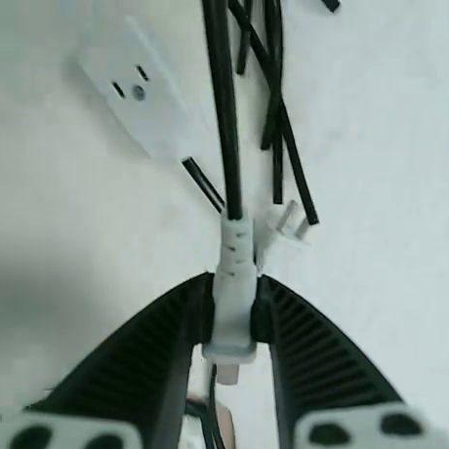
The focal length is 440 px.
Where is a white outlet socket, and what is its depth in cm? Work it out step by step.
Location: (123, 63)
Opposite edges: (116, 115), (174, 74)
Size in the image = √((174 − 116)² + (115 − 74)²) = 71 px
Actual size ≈ 3.1 cm
Depth = focal length × actual size ÷ size in the image = 440 × 3.1 ÷ 71 = 19.2 cm
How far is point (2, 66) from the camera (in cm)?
18.5
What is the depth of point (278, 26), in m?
0.181
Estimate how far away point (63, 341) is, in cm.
22.8
